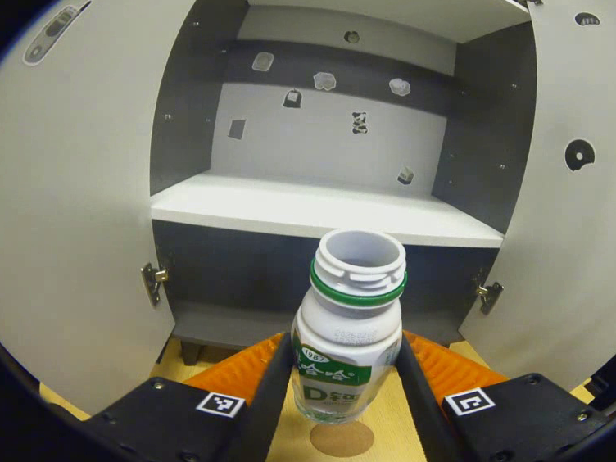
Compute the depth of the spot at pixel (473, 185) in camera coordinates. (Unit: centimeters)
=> I'd estimate 40 centimeters.
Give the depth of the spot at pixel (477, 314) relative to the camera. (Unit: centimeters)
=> 33 centimeters, roughly.
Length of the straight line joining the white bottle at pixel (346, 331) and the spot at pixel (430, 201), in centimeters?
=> Best guess: 46 centimeters.
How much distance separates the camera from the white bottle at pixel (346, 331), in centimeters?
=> Approximately 9 centimeters.
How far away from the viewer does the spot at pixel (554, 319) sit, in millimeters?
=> Around 186 millimeters.
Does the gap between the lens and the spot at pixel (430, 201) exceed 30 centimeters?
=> Yes
